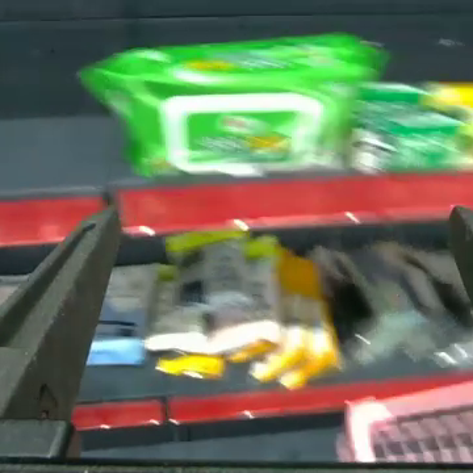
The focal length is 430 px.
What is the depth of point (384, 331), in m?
0.83
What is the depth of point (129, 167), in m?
0.42
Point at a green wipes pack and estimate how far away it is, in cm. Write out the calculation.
Position in the image: (237, 109)
Edges: (231, 44), (241, 174)
Apparent span = √((241 - 231)² + (174 - 44)²) = 130 px
True span ≈ 11.2 cm
Distance = focal length · true span / apparent span = 430 · 11.2 / 130 = 37.0 cm
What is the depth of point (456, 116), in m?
0.43
